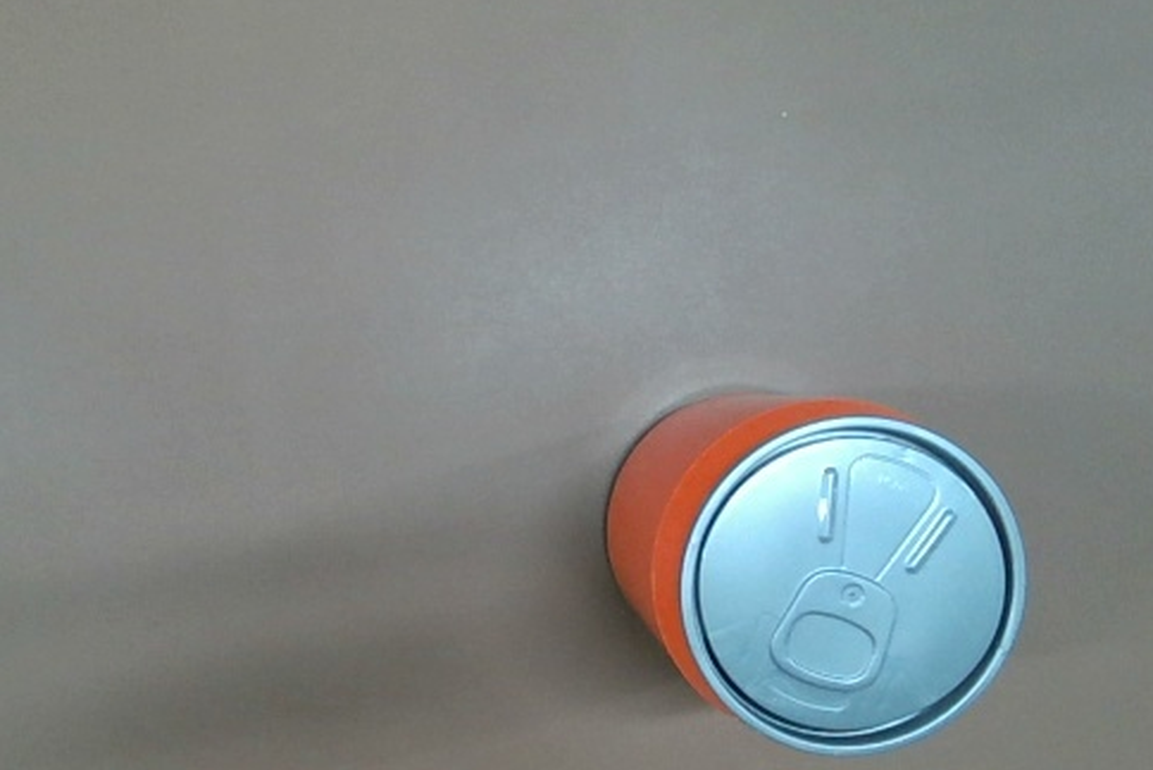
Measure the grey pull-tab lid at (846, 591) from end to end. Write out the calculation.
Physical span ≈ 16.5 cm
Endpoints: (730, 707), (975, 463)
Apparent span = √((975 - 730)² + (707 - 463)²) = 346 px
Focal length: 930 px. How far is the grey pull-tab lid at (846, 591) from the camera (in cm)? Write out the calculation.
Depth = focal length × physical span / apparent span = 930 × 16.5 / 346 = 44.3 cm
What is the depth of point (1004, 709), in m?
0.651
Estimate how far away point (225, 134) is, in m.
0.627
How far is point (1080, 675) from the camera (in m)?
0.648
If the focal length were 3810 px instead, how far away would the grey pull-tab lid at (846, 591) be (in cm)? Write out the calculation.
Depth = focal length × physical span / apparent span = 3810 × 16.5 / 346 = 181.7 cm
